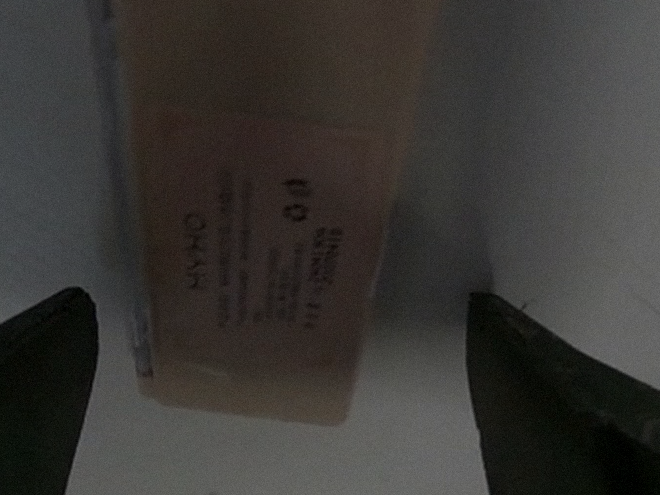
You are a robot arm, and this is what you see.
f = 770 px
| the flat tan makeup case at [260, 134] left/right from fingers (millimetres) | 1 to the left |
